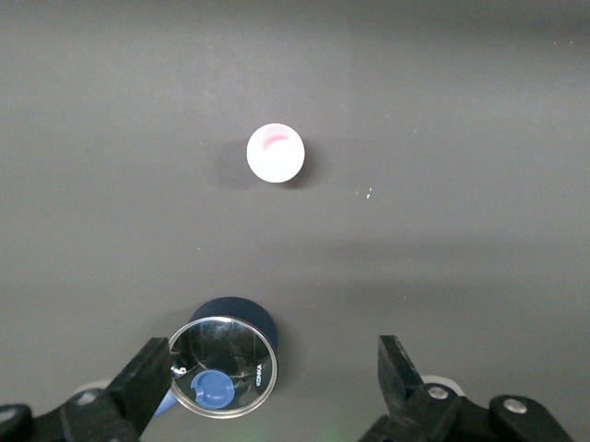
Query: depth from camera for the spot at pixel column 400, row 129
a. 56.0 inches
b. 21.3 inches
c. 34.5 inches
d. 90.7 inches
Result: b
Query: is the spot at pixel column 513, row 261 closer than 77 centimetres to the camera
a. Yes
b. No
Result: a
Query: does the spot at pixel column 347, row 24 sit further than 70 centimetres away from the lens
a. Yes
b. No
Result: b
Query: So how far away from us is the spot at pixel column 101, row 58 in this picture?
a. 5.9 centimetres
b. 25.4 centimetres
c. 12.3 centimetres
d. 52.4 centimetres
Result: d
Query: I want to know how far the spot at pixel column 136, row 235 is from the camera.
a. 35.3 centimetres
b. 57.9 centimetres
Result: b
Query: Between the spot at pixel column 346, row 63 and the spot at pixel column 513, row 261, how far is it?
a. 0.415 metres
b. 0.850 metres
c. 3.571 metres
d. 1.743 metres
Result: a
